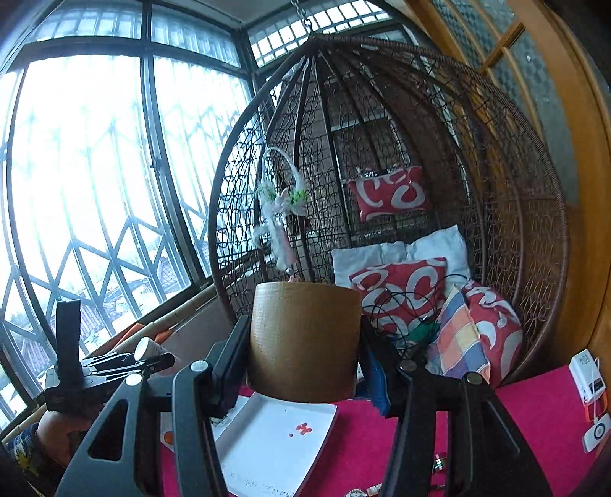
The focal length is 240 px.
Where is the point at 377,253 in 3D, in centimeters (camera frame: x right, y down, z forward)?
(29.4, -1.4, 90.0)

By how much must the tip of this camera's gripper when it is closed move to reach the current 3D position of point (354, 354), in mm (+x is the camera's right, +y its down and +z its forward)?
(20, 3, -41)

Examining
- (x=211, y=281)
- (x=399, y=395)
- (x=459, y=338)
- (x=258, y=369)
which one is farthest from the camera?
(x=211, y=281)

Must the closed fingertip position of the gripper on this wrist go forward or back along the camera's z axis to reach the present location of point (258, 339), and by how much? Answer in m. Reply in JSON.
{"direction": "back", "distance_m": 0.042}

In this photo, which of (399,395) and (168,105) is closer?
(399,395)

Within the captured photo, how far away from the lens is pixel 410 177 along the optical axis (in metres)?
0.74

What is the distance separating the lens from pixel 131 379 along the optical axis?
0.187 feet

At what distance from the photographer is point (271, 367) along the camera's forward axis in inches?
3.15

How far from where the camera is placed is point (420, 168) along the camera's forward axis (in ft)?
2.37

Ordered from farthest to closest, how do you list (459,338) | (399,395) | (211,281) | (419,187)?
(211,281) → (419,187) → (459,338) → (399,395)

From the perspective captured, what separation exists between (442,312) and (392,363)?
0.70m

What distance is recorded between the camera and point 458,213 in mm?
792

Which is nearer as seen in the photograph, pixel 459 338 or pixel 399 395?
pixel 399 395

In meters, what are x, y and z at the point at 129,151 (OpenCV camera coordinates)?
(-0.636, -0.387, 0.619)

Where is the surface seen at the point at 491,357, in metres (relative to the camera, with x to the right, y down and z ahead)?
(0.394, 0.209, 0.337)

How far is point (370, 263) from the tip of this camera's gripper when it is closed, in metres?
0.81

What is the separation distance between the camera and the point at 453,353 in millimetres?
467

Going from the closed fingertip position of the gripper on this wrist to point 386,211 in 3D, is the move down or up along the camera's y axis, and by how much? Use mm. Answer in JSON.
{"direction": "up", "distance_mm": 208}

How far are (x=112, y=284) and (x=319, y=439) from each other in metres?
0.75

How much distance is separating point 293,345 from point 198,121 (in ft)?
3.88

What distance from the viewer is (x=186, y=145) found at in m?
0.86

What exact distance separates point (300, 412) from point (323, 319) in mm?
558

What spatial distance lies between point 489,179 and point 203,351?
1122 millimetres

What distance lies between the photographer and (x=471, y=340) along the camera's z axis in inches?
16.58

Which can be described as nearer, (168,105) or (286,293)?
(286,293)

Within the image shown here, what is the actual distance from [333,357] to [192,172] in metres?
1.06
